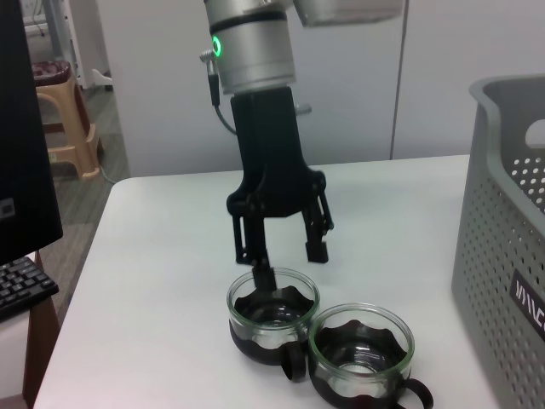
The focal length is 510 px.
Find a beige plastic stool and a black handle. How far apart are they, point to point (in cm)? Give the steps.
Beige plastic stool: pixel (55, 84), depth ≈ 221.3 cm
Black handle: pixel (292, 361), depth ≈ 37.7 cm
Difference across the image ≈ 114.5 cm
Depth difference = 221.3 - 37.7 = 183.6 cm
Distance = sqrt(difference across the image^2 + depth difference^2) = sqrt(114.5^2 + 183.6^2) = 216.4 cm
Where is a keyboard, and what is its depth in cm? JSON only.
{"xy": [25, 285], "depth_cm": 79.6}
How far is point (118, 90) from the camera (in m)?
0.70
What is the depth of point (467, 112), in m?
0.73
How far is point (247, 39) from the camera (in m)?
0.36
